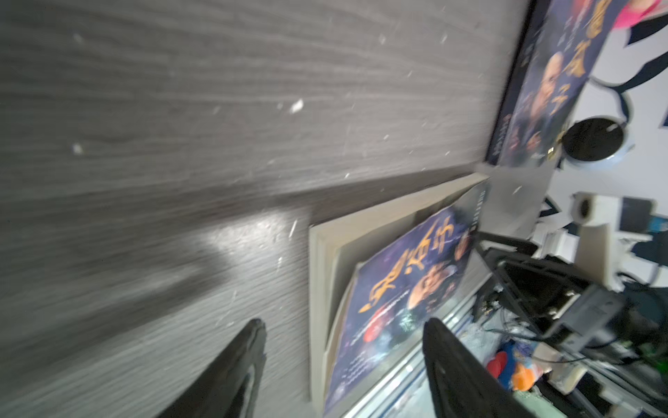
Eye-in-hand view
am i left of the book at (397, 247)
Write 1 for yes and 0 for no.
1
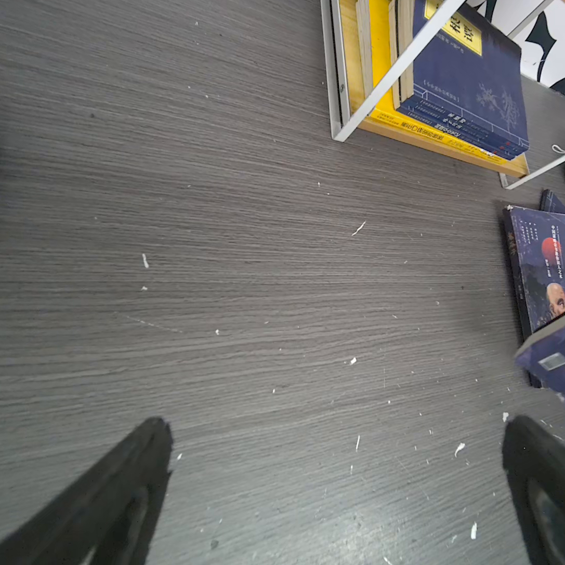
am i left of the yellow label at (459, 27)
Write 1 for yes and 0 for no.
1
